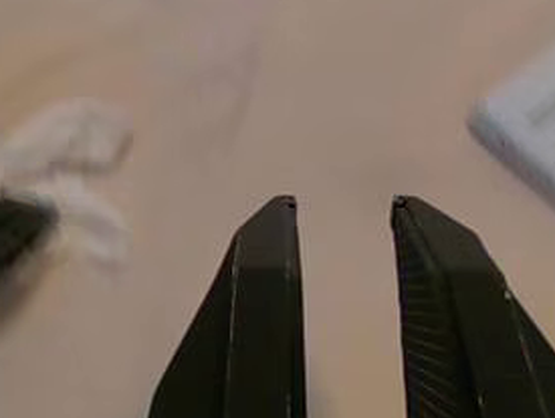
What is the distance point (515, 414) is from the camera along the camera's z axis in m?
0.072

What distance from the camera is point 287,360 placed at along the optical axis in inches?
2.93

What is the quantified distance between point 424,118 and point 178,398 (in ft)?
0.714

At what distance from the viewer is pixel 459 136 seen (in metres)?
0.272

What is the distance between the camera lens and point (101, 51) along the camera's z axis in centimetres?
31.0

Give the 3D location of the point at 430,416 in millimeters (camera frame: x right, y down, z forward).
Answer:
(15, 21, 85)

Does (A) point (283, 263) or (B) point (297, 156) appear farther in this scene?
(B) point (297, 156)

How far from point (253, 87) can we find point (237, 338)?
0.736 feet

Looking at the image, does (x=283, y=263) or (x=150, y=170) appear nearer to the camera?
(x=283, y=263)

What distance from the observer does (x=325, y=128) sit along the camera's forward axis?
11.05 inches

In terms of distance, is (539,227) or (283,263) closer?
(283,263)

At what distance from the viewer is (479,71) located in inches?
11.28

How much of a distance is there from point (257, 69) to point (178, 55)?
0.031 metres

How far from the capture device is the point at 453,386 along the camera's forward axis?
7.9cm

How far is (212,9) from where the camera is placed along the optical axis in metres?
0.317

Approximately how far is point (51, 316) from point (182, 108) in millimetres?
87

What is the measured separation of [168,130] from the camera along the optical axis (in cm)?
28.6

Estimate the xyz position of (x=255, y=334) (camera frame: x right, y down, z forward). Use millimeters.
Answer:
(-2, 11, 77)

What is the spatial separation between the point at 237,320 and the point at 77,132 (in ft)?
0.726

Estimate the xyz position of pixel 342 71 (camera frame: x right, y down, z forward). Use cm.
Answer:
(2.4, -5.0, 29.4)

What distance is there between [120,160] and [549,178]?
0.141 m
